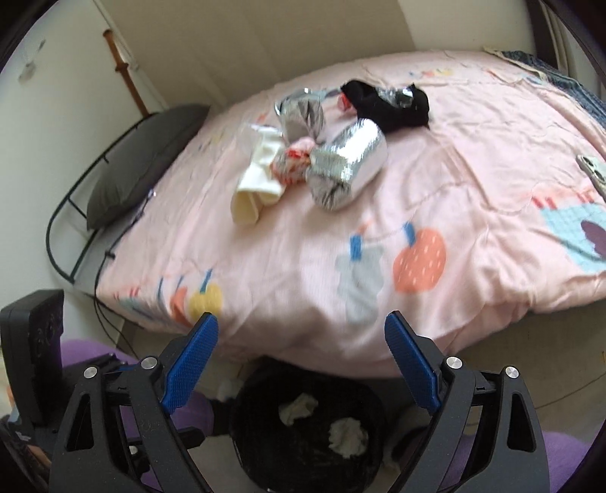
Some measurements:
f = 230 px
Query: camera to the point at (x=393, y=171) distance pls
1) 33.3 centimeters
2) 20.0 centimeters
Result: 2) 20.0 centimeters
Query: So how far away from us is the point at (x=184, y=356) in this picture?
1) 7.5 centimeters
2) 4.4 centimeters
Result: 1) 7.5 centimeters
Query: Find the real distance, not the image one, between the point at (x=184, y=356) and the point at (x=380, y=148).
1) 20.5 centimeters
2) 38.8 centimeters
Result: 1) 20.5 centimeters
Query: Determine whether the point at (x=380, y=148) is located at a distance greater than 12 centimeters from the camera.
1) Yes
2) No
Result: 1) Yes
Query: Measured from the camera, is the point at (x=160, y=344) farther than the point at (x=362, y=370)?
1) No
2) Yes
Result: 2) Yes
